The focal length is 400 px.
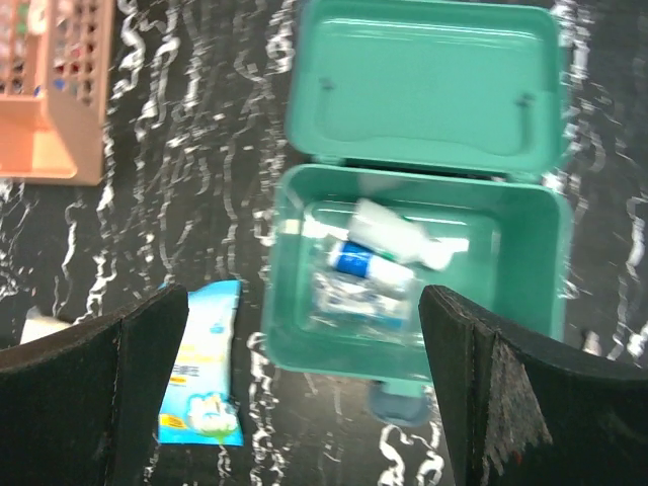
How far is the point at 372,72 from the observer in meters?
0.353

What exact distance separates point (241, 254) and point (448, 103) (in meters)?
0.252

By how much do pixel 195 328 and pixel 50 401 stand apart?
34.4cm

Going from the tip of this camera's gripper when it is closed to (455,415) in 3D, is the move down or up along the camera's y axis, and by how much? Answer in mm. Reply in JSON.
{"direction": "down", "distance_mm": 32}

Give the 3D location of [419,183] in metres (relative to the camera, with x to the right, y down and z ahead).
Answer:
(0.076, -0.050, 0.317)

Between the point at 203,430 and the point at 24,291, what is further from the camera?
the point at 24,291

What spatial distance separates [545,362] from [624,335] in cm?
42.8

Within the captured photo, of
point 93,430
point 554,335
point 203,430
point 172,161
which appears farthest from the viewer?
point 172,161

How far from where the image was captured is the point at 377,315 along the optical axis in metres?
0.385

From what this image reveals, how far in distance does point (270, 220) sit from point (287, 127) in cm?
10.3

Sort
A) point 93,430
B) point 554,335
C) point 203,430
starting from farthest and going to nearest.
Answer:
point 203,430 > point 554,335 > point 93,430

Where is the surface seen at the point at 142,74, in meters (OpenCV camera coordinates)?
(-0.206, -0.195, 0.446)

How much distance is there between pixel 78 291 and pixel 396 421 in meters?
0.367

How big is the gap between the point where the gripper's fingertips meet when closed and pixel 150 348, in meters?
0.056

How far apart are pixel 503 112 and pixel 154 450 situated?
1.573 ft

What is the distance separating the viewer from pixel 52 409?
0.071 metres

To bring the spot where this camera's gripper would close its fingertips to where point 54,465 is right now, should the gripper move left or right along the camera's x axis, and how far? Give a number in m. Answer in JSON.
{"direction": "left", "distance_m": 0.042}

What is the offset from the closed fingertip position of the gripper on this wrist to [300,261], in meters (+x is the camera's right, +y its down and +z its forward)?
(-0.018, -0.001, 0.272)

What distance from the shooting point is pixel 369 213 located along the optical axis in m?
0.378

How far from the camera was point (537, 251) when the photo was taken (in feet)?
1.060

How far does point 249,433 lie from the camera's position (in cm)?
42.2

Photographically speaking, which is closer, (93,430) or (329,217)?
(93,430)

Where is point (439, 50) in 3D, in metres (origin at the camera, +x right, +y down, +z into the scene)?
(0.102, -0.174, 0.350)

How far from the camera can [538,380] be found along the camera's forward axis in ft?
0.237

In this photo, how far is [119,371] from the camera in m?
0.096

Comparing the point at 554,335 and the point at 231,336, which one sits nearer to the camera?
the point at 554,335

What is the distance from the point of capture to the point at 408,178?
0.303m
